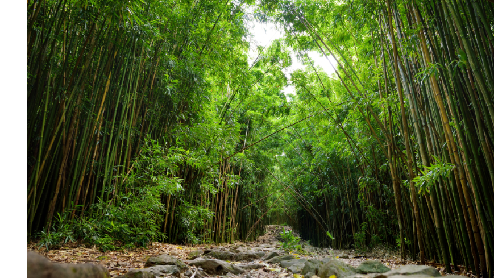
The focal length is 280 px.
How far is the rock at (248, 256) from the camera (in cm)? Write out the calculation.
Opposite edges: (234, 256), (264, 255)
Physical size ≈ 34.2 cm
Size in pixels = sqrt((264 - 234)^2 + (256 - 255)^2) = 30 px
Distance = focal length * physical size / size in pixels = 280 * 34.2 / 30 = 319.2 cm
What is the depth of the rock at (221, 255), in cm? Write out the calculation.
Opposite edges: (203, 253), (234, 258)
Physical size ≈ 35.0 cm
Size in pixels = sqrt((234 - 203)^2 + (258 - 253)^2) = 31 px
Distance = focal length * physical size / size in pixels = 280 * 35.0 / 31 = 316.1 cm
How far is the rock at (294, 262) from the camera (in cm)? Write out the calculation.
Opposite edges: (279, 264), (306, 261)
Physical size ≈ 23.9 cm
Size in pixels = sqrt((306 - 279)^2 + (264 - 261)^2) = 27 px
Distance = focal length * physical size / size in pixels = 280 * 23.9 / 27 = 247.9 cm
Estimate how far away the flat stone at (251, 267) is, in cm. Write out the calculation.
Opposite edges: (238, 266), (265, 264)
Physical size ≈ 25.1 cm
Size in pixels = sqrt((265 - 238)^2 + (266 - 264)^2) = 27 px
Distance = focal length * physical size / size in pixels = 280 * 25.1 / 27 = 260.3 cm
